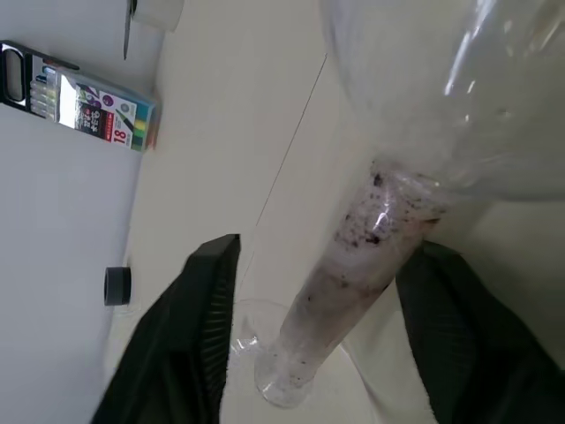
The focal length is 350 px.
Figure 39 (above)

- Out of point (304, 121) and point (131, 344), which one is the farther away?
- point (304, 121)
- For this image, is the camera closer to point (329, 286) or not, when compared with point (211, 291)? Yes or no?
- no
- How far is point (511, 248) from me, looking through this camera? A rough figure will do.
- about 8cm
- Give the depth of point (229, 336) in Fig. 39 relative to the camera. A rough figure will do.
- about 8cm
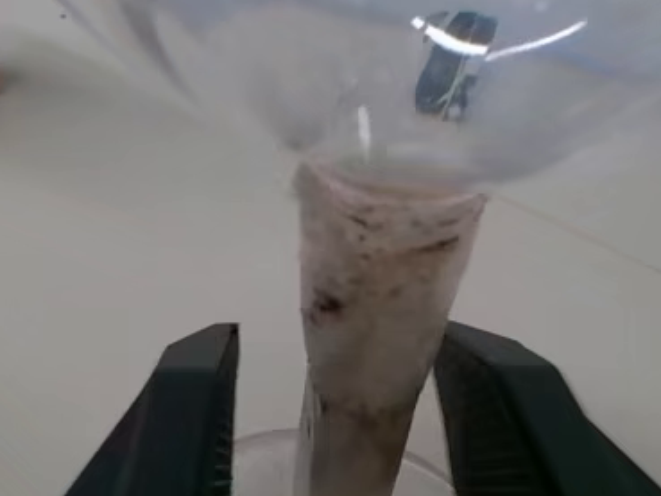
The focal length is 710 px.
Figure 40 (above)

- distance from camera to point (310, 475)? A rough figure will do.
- about 9cm
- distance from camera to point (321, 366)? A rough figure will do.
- about 8cm
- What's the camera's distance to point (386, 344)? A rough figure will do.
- about 7cm
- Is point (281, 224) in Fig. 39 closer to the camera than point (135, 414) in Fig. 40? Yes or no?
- no
